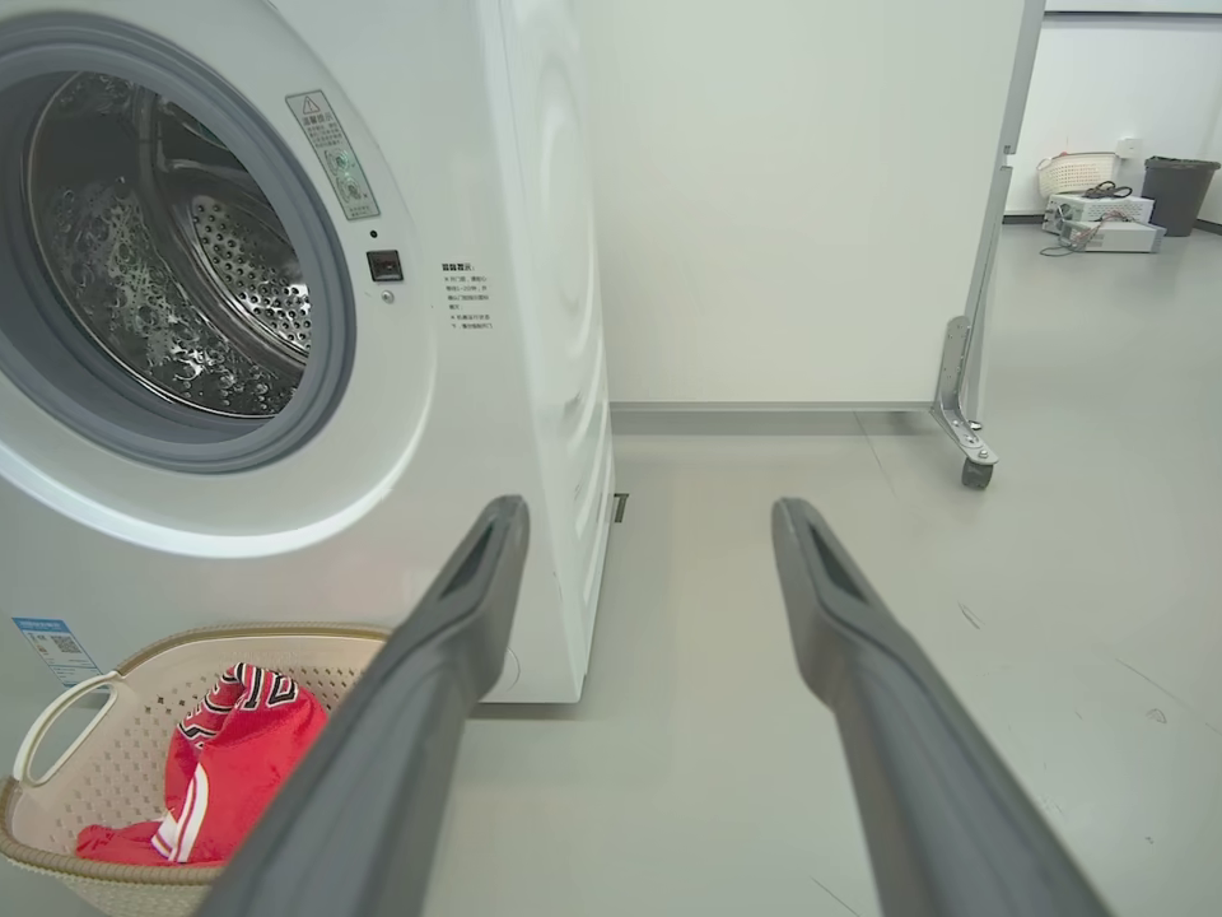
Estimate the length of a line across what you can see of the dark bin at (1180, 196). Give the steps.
Real size ≈ 23.5 cm
Endpoints: (1142, 192), (1204, 200)
Apparent size = √((1204 − 1142)² + (200 − 192)²) = 63 px
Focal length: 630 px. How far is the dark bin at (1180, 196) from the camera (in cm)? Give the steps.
Distance from the camera = focal length × real size ÷ apparent size = 630 × 23.5 ÷ 63 = 235.0 cm
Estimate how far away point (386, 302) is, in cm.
40.3
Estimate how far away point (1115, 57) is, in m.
2.522
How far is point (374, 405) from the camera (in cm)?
44.1
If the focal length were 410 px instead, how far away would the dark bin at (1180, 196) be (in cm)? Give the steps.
Distance from the camera = focal length × real size ÷ apparent size = 410 × 23.5 ÷ 63 = 152.9 cm
